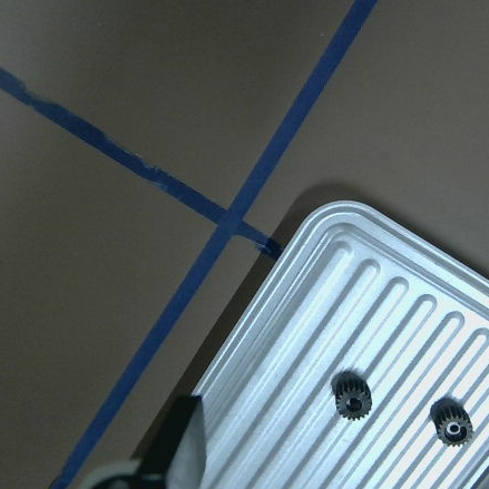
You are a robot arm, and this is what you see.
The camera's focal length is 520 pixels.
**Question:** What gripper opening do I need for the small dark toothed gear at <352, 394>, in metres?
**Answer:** Around 0.021 m across.

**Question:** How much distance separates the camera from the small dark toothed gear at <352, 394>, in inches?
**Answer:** Close to 12.1 in.

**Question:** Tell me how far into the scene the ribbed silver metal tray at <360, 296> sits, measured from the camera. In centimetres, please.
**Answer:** It's about 30.5 cm away.

